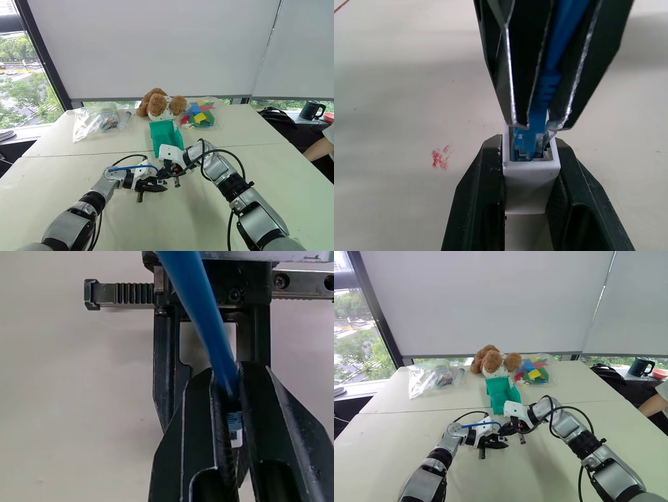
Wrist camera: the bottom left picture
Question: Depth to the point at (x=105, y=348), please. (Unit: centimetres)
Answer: About 19.1 centimeters.

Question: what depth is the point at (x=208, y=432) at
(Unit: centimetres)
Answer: About 7.0 centimeters.

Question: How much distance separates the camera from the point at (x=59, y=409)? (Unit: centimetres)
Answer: About 18.8 centimeters.

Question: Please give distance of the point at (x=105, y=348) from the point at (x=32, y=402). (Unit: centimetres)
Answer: About 4.8 centimeters.

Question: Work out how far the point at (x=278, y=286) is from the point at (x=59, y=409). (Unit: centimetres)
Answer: About 12.6 centimeters.

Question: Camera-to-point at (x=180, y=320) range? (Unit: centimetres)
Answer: About 13.3 centimeters.

